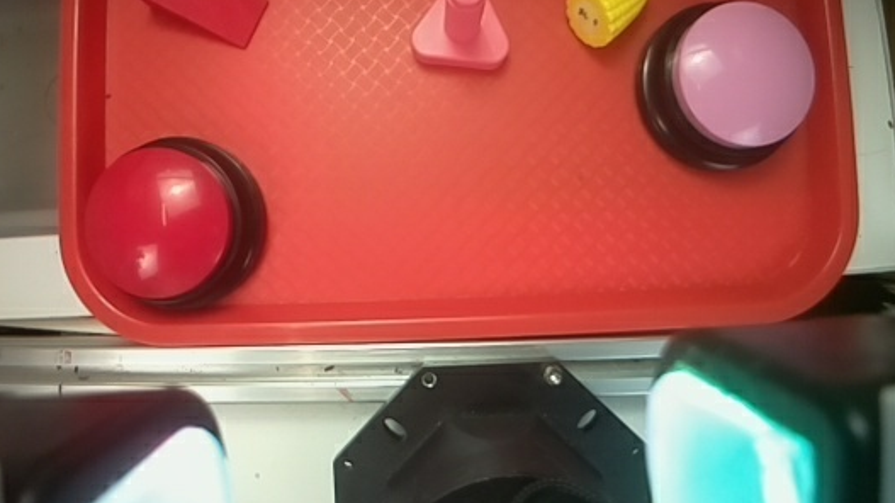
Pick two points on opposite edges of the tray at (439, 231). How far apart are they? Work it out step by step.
Real size ≈ 41.4 cm
Opposite edges: (61, 75), (846, 75)
Apparent size = 846 - 61 = 785 px
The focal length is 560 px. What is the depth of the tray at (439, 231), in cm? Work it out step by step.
Distance from the camera = focal length × real size / apparent size = 560 × 41.4 / 785 = 29.5 cm
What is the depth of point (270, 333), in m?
0.282
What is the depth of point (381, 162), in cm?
29.3
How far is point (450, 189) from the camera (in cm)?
29.3
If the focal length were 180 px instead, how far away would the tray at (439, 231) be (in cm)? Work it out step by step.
Distance from the camera = focal length × real size / apparent size = 180 × 41.4 / 785 = 9.5 cm
